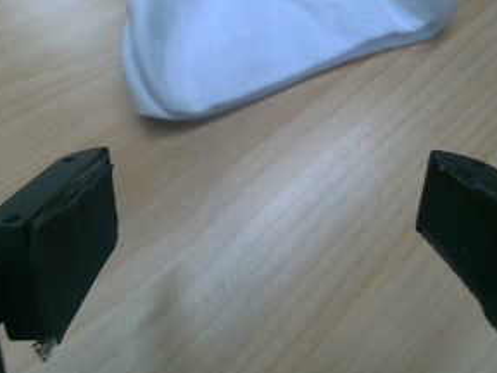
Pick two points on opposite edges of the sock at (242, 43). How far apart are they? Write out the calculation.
Physical size ≈ 15.9 cm
Opposite edges: (121, 49), (429, 36)
Size in pixels = √((429 - 121)² + (49 - 36)²) = 308 px
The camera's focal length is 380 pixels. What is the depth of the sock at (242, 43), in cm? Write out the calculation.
Distance from the camera = focal length · physical size / size in pixels = 380 · 15.9 / 308 = 19.6 cm
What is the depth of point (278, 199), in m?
0.15
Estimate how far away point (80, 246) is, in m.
0.08
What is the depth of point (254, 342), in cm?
12.9
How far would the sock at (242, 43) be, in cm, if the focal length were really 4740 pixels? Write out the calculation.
Distance from the camera = focal length · physical size / size in pixels = 4740 · 15.9 / 308 = 244.7 cm
